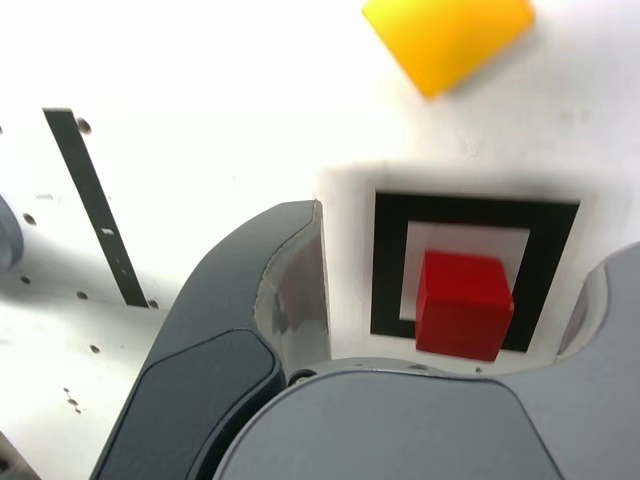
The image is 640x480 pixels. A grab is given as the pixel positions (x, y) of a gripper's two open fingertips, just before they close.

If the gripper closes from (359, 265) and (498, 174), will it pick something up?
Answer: No

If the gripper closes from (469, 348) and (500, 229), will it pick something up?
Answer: Yes

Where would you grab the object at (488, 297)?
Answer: [[399, 284], [514, 300]]

